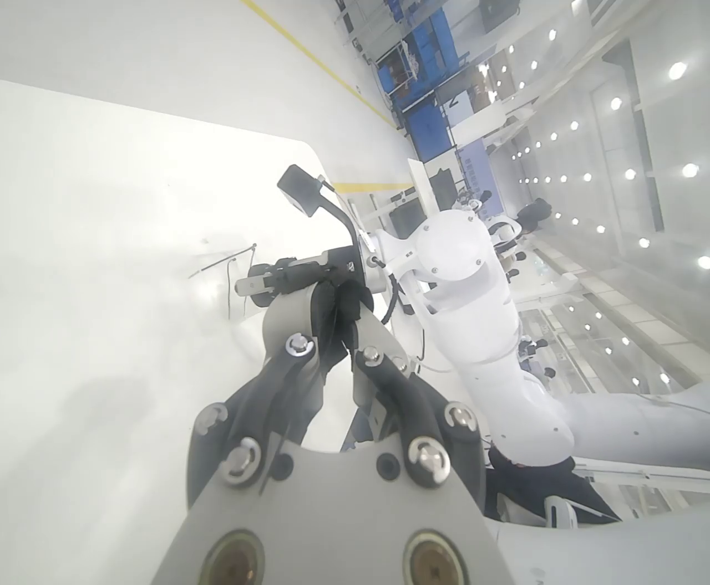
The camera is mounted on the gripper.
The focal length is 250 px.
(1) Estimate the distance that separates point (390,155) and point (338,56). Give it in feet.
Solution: 4.9
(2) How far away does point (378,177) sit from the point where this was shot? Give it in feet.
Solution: 11.1
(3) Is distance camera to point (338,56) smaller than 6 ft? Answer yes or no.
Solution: No.
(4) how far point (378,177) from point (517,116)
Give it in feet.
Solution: 13.4
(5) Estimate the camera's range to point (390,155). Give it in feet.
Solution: 13.7
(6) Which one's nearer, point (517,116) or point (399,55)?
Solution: point (399,55)
